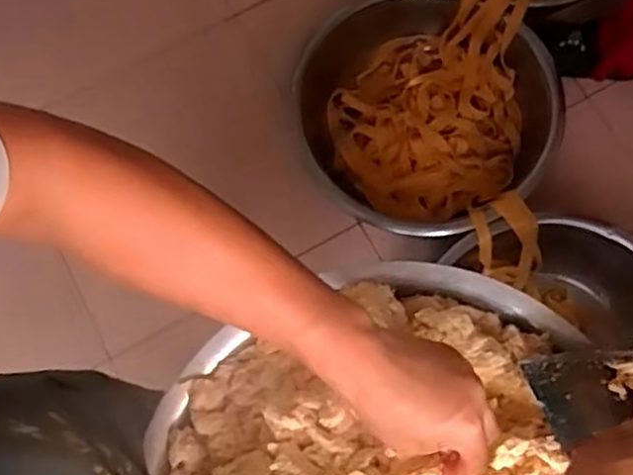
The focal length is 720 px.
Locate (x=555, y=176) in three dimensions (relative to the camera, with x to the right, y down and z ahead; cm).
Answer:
(50.8, -12.9, 150.2)

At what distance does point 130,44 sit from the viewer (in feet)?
5.695

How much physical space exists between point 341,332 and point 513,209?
951mm

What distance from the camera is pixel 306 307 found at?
45.1 centimetres

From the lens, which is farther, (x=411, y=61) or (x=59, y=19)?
(x=59, y=19)

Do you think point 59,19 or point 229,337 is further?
point 59,19

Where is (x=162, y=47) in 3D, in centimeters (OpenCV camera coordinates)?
(-36.1, -44.7, 172.0)

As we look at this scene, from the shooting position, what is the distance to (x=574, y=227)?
1.334 meters

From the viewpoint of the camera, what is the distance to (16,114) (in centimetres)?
39.9

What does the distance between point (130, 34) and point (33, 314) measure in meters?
0.693

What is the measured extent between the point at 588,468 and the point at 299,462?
217mm

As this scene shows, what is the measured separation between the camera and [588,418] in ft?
1.919

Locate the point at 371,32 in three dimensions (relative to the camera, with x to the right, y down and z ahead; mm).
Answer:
(122, -453, 1584)

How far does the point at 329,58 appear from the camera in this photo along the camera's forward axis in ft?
5.207

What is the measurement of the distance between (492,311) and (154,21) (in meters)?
1.349

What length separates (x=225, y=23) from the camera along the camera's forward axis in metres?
1.684

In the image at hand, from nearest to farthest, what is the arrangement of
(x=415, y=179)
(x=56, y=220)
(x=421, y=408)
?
(x=56, y=220)
(x=421, y=408)
(x=415, y=179)

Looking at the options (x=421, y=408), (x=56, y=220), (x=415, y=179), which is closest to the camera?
(x=56, y=220)

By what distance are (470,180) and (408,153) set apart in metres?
0.141

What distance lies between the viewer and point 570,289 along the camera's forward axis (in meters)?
1.388

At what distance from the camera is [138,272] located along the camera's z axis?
42.5 centimetres

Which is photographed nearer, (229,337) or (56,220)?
(56,220)

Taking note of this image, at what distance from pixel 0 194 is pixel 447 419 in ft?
0.978
